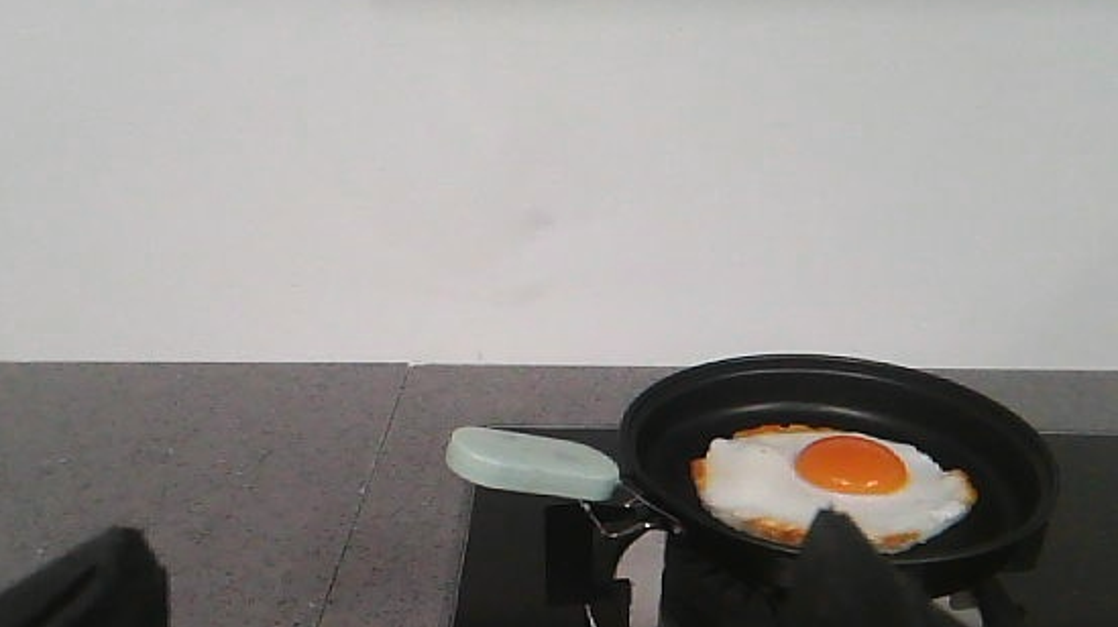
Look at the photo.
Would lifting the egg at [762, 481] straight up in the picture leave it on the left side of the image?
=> no
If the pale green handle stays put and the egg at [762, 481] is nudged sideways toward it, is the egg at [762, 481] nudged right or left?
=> left
